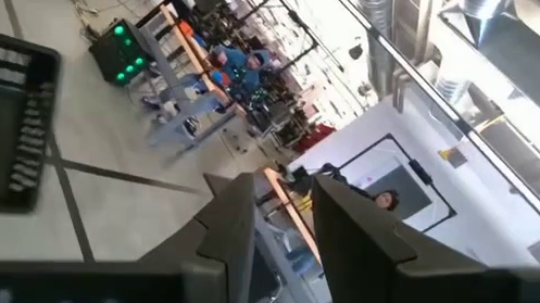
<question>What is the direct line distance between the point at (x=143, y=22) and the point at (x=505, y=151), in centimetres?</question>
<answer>386.3 cm</answer>
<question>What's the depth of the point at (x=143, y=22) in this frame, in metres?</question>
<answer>3.451 m</answer>
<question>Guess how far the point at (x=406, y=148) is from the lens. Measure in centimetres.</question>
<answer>427.6 cm</answer>
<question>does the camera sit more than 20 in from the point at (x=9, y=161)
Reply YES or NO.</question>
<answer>NO</answer>
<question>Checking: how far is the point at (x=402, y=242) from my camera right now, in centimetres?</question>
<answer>6.7 cm</answer>
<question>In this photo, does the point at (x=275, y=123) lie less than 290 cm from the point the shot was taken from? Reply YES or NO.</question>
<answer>NO</answer>
